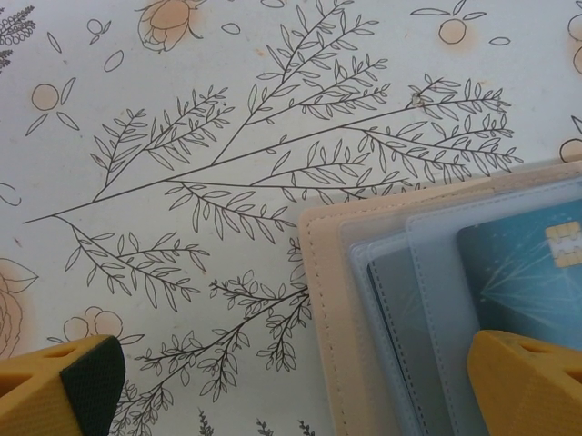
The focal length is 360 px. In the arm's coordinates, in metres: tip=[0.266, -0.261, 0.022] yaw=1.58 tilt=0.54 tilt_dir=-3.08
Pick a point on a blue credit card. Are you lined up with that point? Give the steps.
Blue credit card: pixel (522, 259)
Spot straight below the gripper: (296, 338)
Error right in the image: about 0.063 m
Error up in the image: about 0.022 m
Image right, in the arm's axes = (cos(yaw), sin(yaw)) = (cos(1.58), sin(1.58)) = (-0.009, 1.000)
Image up, in the arm's axes = (-sin(yaw), cos(yaw)) = (-1.000, -0.009)
Move = error right * image right + error up * image up = 0.063 * (-0.009, 1.000) + 0.022 * (-1.000, -0.009) = (-0.023, 0.063) m
Target = tip + move = (0.266, -0.261) + (-0.023, 0.063) = (0.243, -0.198) m
Length of the move = sqrt((-0.023)^2 + 0.063^2) = 0.067 m
Lined up (within 0.02 m)? 0.067 >= 0.02, so no
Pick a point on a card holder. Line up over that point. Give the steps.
Card holder: pixel (431, 231)
Spot straight below the gripper: (296, 338)
Error right in the image: about 0.040 m
Error up in the image: about 0.031 m
Image right, in the arm's axes = (cos(yaw), sin(yaw)) = (cos(1.58), sin(1.58)) = (-0.009, 1.000)
Image up, in the arm's axes = (-sin(yaw), cos(yaw)) = (-1.000, -0.009)
Move = error right * image right + error up * image up = 0.040 * (-0.009, 1.000) + 0.031 * (-1.000, -0.009) = (-0.031, 0.040) m
Target = tip + move = (0.266, -0.261) + (-0.031, 0.040) = (0.235, -0.221) m
Length of the move = sqrt((-0.031)^2 + 0.040^2) = 0.051 m
Lined up before moving (within 0.02 m)? 0.051 >= 0.02, so no
